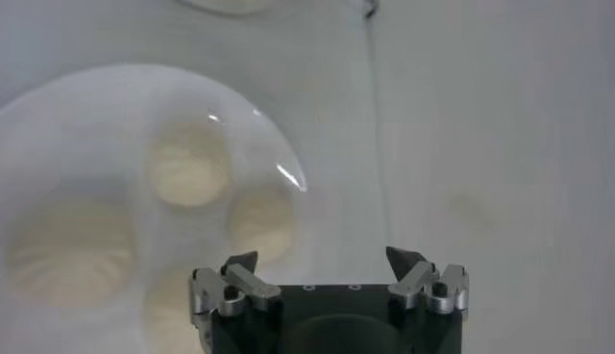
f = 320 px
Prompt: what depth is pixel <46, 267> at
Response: 23.7 cm.

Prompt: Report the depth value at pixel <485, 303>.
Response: 41.5 cm.

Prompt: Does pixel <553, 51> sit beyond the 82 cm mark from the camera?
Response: Nope.

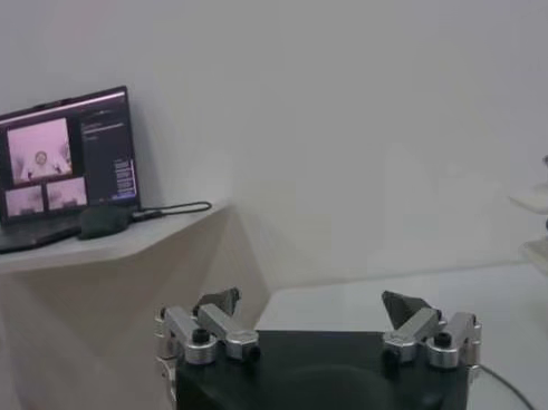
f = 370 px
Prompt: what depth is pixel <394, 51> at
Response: 64.3 cm.

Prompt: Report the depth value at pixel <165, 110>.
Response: 77.4 cm.

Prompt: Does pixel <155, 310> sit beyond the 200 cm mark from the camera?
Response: Nope.

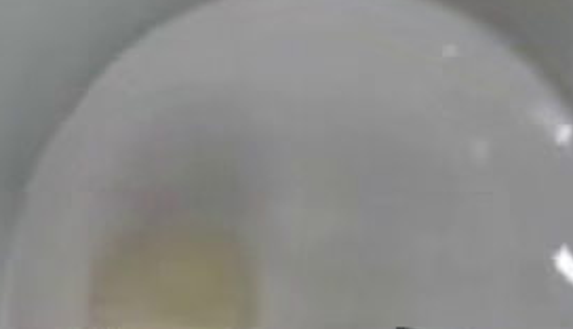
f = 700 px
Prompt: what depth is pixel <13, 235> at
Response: 30.0 cm.

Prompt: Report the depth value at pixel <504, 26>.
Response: 38.8 cm.

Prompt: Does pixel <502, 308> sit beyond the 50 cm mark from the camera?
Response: Nope.

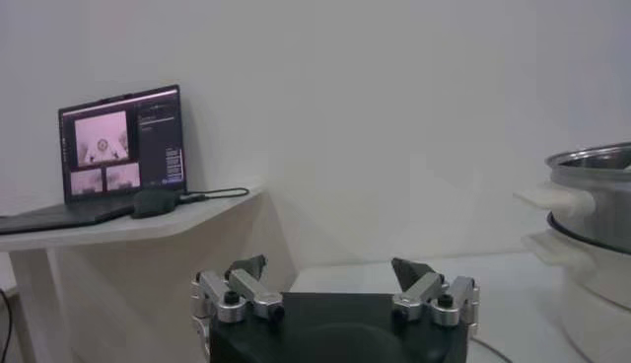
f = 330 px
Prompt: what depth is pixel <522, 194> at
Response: 36.2 cm.

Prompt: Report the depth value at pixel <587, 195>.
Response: 31.0 cm.

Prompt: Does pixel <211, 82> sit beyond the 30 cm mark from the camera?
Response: Yep.

